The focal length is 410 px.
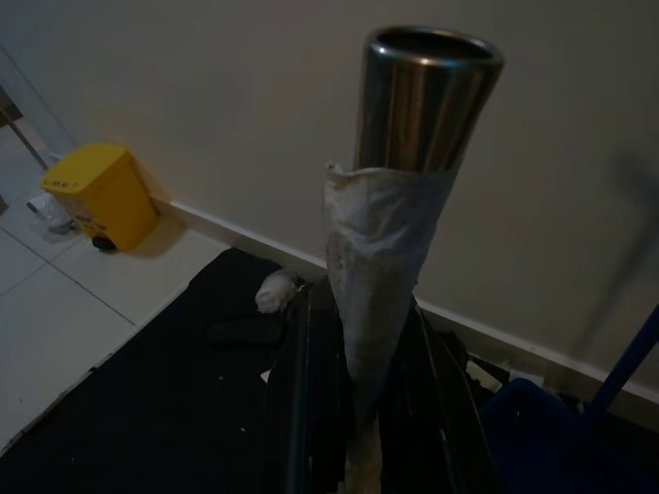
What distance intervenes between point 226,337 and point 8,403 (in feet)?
1.547

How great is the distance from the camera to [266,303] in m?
0.878

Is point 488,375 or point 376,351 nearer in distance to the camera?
point 376,351

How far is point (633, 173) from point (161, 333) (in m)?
0.888

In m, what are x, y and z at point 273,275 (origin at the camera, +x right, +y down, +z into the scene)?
(-0.126, 0.056, 0.936)

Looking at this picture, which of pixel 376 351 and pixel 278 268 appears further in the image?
pixel 278 268

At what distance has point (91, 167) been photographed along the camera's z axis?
3.356ft

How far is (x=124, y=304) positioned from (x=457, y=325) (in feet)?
2.494

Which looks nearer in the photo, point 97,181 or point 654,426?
point 654,426

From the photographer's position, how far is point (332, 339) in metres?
0.068

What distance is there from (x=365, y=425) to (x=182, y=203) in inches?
43.26

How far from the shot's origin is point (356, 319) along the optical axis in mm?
62

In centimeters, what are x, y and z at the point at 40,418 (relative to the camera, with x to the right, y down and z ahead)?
(-58.1, 33.8, 81.7)

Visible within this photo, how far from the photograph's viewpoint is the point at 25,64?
1.067 meters

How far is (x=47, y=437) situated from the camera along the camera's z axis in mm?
795

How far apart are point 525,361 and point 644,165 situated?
0.398 m

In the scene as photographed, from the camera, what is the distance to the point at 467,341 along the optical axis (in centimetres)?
77.3

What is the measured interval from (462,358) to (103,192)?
915mm

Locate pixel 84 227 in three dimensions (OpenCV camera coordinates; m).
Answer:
(-0.651, -0.061, 1.084)

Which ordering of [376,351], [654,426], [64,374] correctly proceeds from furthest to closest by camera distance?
[64,374]
[654,426]
[376,351]

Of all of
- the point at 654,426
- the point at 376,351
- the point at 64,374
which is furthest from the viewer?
the point at 64,374

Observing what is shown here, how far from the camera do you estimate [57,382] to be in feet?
2.823

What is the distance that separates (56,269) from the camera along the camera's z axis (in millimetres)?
1082
